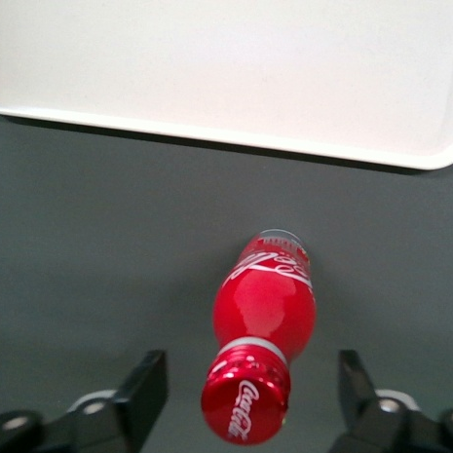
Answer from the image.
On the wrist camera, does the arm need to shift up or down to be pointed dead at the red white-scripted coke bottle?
Shift up, then it points at the red white-scripted coke bottle.
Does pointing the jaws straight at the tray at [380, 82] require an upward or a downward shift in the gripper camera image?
It's up.
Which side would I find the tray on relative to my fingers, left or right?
Right, judging by the image.
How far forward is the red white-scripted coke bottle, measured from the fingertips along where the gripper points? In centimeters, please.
Around 0.7 centimetres forward.
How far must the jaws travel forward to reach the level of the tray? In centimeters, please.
I'd say 13.5 centimetres.
